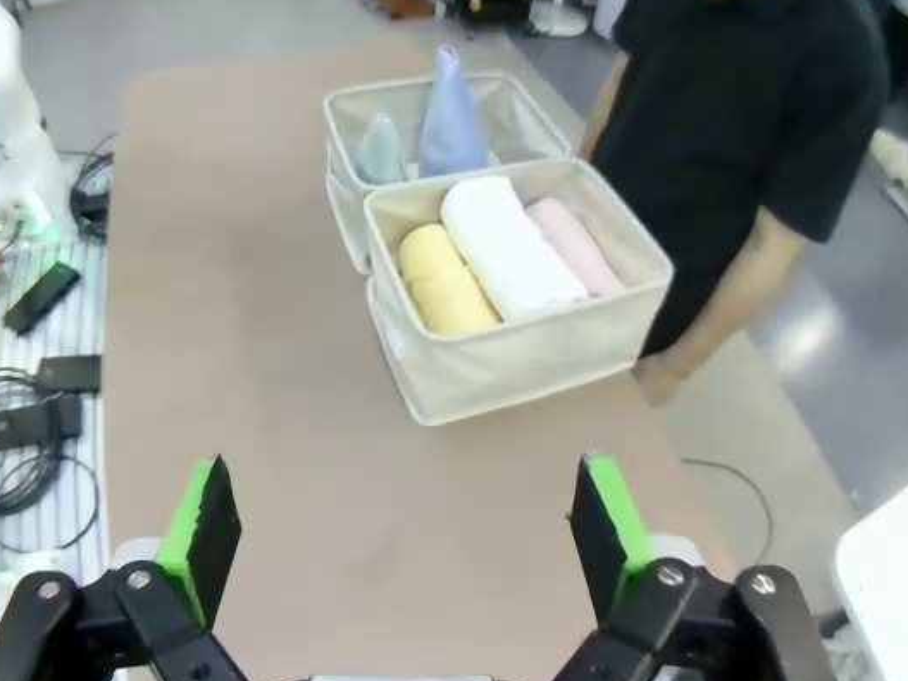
Q: Where along the depth axis is the yellow towel at (454, 306), counting from the camera?
A: 0.661 metres
Q: Hey, how wide's the white towel at (522, 274)?
A: 0.082 metres
Q: what's the real distance the white towel at (522, 274) to the yellow towel at (454, 306)
A: 0.085 metres
